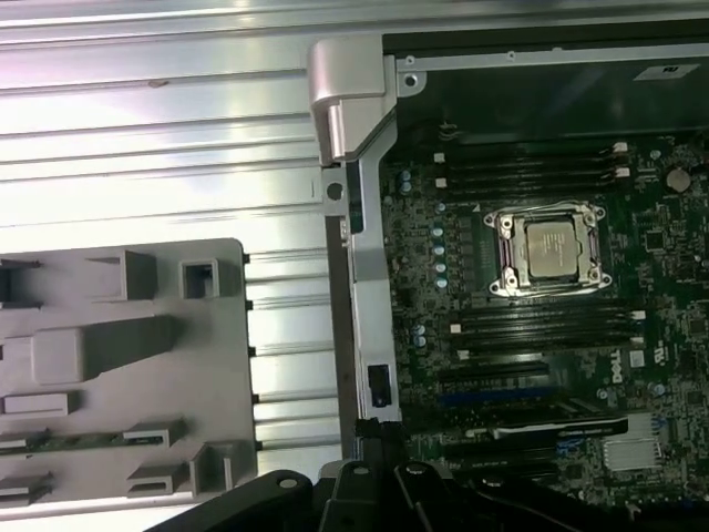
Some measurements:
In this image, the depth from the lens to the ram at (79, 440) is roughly 351 millimetres.
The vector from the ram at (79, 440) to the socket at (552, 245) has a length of 414 millimetres.
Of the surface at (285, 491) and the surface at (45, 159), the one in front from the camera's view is the surface at (285, 491).
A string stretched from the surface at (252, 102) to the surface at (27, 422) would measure 326 millimetres.
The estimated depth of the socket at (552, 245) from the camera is 353 millimetres.
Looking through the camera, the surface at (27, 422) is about 356 millimetres away.
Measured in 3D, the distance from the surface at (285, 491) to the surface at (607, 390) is 343 millimetres.
